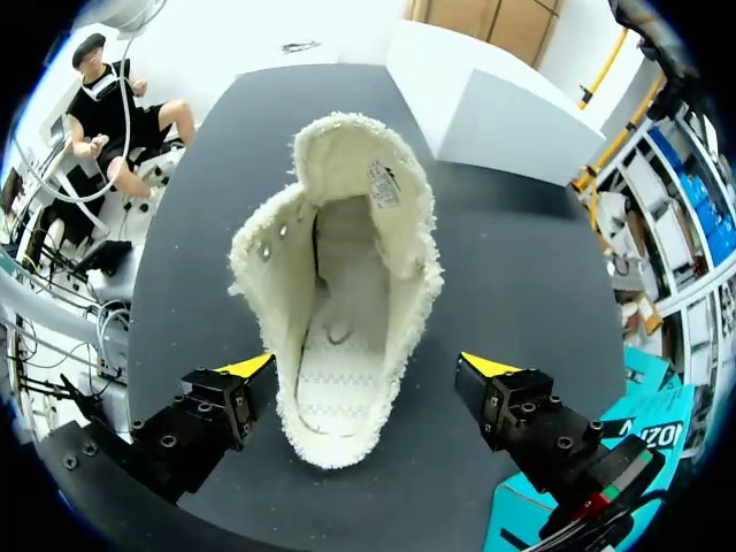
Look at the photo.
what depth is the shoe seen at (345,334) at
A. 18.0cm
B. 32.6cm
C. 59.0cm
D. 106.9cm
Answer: A
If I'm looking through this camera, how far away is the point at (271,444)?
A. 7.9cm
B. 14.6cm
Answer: B
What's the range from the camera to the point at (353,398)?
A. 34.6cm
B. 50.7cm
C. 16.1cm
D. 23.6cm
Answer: C
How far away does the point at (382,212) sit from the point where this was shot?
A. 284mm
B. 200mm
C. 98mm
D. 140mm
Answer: D
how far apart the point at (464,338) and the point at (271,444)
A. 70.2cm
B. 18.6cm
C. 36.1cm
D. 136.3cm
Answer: B
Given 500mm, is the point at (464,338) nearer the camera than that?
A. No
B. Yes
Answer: B
